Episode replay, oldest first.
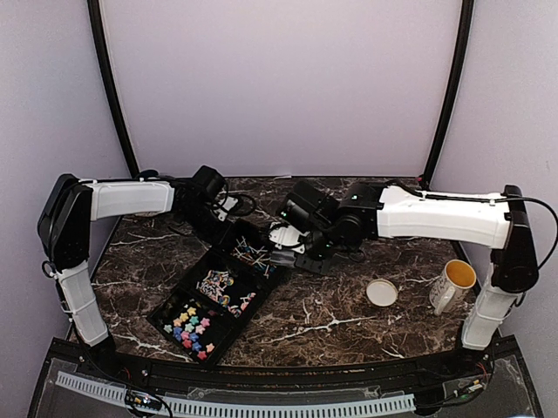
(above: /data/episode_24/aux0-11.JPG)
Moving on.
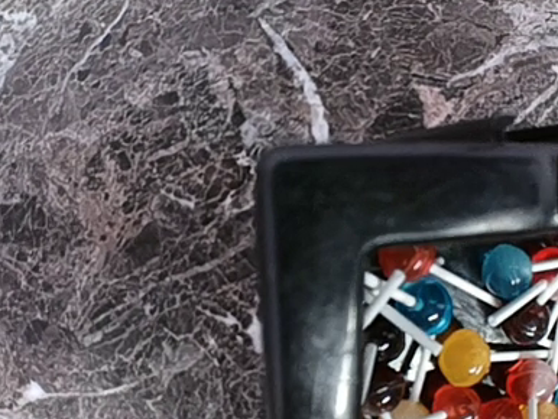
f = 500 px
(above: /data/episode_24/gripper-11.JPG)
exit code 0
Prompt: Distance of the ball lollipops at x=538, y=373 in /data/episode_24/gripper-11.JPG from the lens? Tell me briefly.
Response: Maybe 12.0 cm.

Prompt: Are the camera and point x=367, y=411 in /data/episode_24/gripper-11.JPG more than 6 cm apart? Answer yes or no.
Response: yes

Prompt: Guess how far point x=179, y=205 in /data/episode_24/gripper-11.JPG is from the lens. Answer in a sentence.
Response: I'd estimate 14.7 cm.

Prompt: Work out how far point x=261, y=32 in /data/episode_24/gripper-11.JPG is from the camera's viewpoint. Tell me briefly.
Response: Looks like 14.9 cm.

